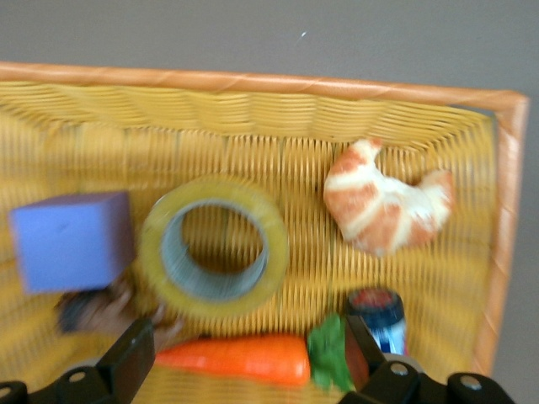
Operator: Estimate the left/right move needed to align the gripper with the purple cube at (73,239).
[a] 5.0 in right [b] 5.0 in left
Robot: b
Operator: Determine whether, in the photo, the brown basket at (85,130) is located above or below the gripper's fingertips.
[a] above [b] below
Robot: a
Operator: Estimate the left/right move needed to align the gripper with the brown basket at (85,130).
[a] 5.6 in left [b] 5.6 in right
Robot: a
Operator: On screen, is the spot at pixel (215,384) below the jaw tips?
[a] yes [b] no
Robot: a
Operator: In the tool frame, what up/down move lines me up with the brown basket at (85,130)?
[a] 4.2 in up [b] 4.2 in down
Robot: a
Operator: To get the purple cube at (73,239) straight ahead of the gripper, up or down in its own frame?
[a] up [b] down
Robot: a
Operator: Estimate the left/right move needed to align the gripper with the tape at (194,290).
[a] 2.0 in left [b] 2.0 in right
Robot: a
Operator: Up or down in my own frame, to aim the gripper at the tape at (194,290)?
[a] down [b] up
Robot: a
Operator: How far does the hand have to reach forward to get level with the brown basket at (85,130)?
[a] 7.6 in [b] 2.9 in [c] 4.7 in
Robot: c
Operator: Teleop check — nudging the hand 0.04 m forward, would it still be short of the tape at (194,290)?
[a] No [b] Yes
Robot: b
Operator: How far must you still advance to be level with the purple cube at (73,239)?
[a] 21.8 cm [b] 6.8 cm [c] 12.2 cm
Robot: b
